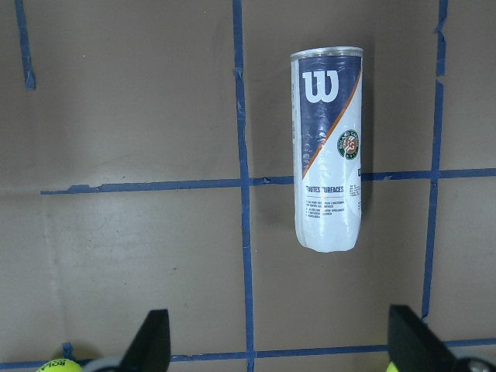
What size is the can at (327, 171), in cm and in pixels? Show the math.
Actual size ~ 20.9 cm
Endpoints: (327, 47), (327, 251)
Size in the image = 251 - 47 = 204 px
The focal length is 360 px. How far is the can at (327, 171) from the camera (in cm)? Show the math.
Distance = focal length * actual size / size in the image = 360 * 20.9 / 204 = 36.9 cm
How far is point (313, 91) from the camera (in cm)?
36.0
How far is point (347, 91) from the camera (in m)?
0.357
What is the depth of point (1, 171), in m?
0.433
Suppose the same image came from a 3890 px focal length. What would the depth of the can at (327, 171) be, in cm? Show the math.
Distance = focal length * actual size / size in the image = 3890 * 20.9 / 204 = 398.5 cm
